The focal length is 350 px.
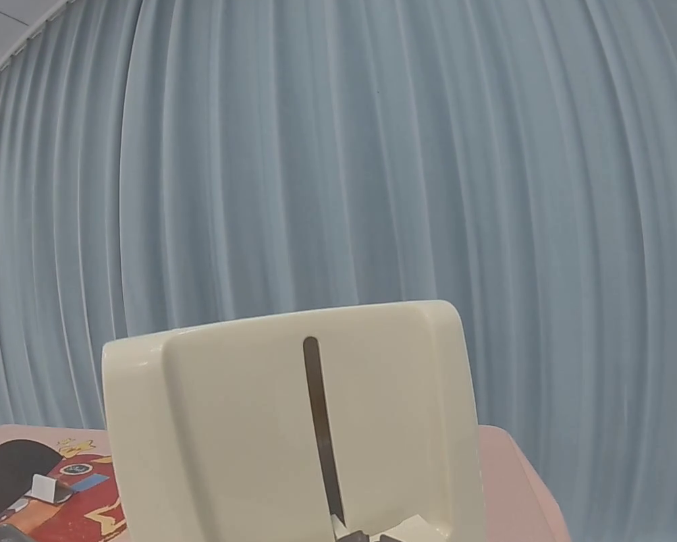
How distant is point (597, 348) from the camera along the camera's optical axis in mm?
770

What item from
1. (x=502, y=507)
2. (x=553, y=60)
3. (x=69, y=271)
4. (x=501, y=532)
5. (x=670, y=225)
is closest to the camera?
(x=501, y=532)

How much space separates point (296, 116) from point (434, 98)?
394 mm

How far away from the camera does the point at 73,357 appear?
128.4cm

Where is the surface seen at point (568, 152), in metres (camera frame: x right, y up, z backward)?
(0.590, 0.346, -0.822)

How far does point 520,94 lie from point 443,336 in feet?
3.457

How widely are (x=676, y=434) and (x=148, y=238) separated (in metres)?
1.786

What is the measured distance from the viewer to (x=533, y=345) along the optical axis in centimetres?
81.9

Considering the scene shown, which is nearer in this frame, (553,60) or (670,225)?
(670,225)

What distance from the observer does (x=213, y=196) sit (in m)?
1.083

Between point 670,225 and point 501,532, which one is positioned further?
point 670,225

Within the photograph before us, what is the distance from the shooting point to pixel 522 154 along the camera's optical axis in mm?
883

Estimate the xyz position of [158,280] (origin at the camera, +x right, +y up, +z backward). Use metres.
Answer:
(-0.618, -0.011, -1.161)

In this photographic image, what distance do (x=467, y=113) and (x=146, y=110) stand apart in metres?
1.094

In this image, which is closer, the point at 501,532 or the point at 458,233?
the point at 501,532

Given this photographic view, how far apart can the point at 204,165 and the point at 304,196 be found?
14.87 inches

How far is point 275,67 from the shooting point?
1.064 m

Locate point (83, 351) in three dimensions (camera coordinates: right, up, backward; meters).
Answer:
(-1.063, -0.275, -1.263)

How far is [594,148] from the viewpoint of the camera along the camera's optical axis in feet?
2.674

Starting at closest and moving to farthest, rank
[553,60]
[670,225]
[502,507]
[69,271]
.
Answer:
[502,507] < [670,225] < [553,60] < [69,271]

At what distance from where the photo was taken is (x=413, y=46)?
958mm

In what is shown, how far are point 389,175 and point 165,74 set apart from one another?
96.1 centimetres

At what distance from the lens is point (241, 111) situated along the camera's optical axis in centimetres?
109.0
